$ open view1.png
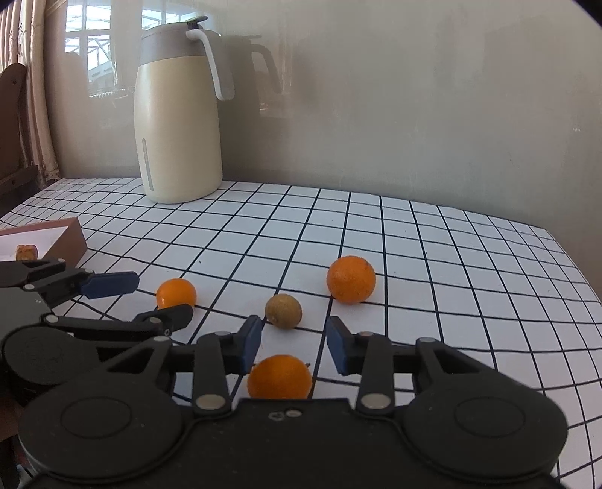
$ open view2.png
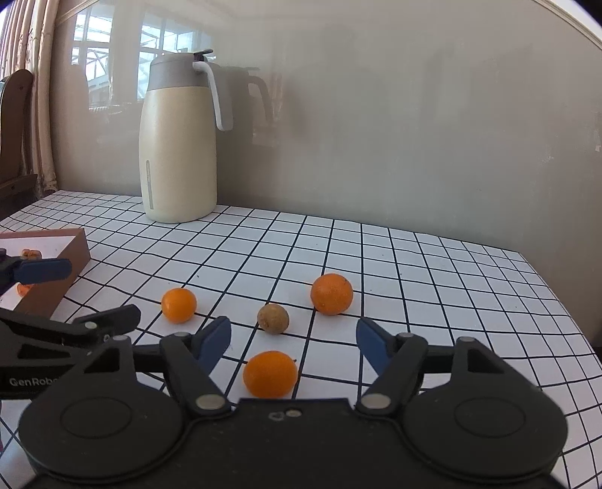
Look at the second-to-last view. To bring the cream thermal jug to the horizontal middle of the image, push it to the right.
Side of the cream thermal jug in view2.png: left.
